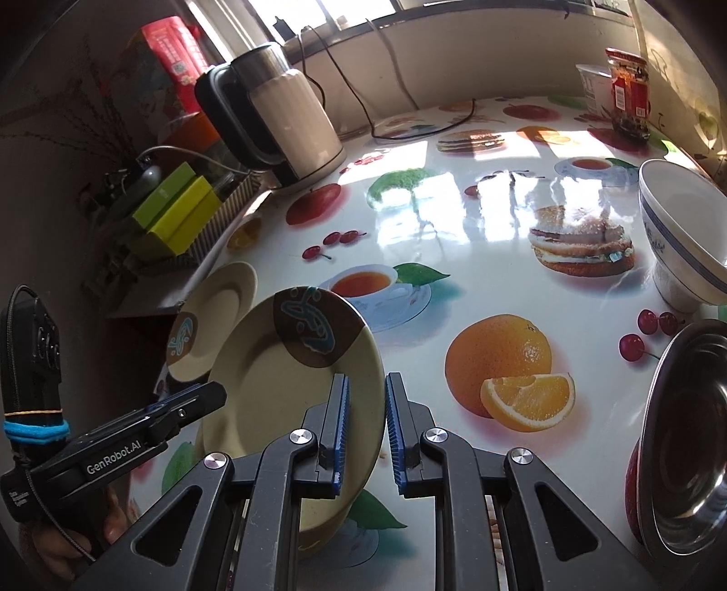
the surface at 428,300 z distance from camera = 19.0cm
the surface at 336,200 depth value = 32.1cm
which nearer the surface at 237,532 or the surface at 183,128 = the surface at 237,532
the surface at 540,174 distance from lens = 21.5cm
